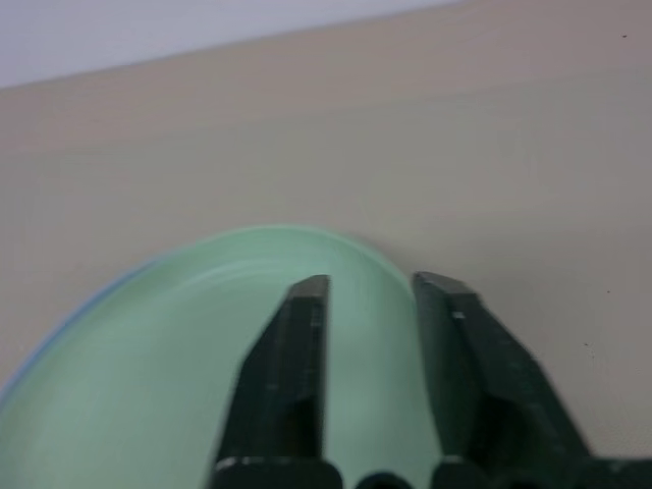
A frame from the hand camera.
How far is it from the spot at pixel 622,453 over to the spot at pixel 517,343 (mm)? 84 mm
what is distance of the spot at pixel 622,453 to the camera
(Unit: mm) 116 mm
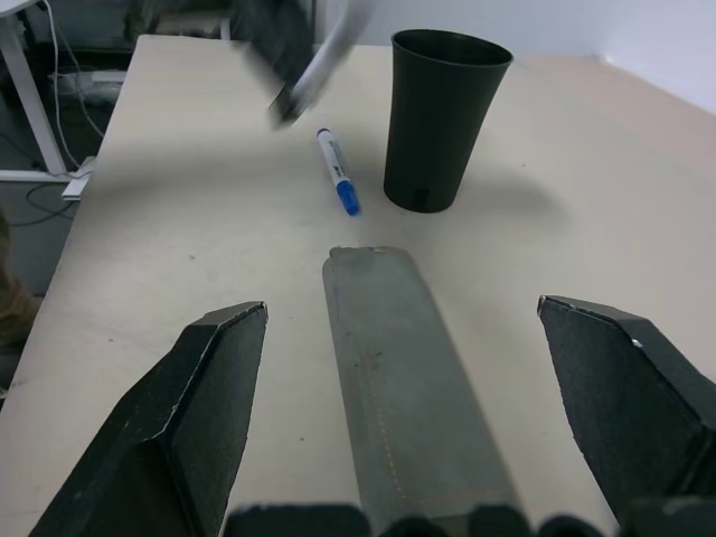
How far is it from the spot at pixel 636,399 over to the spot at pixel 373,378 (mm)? 128 mm
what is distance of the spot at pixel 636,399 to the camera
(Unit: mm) 69 mm
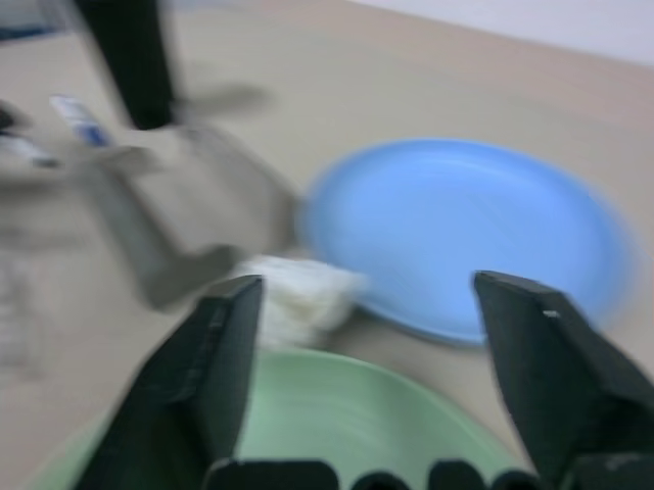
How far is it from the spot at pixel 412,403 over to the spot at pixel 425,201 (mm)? 156 mm
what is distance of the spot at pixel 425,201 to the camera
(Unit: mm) 281 mm
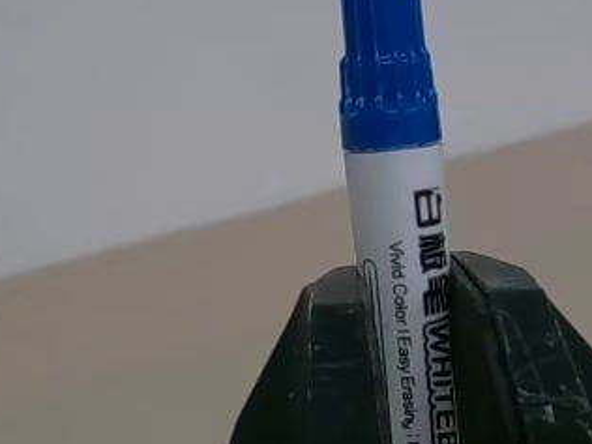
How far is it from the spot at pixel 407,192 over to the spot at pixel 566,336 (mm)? 27 mm
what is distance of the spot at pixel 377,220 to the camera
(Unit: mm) 91 mm
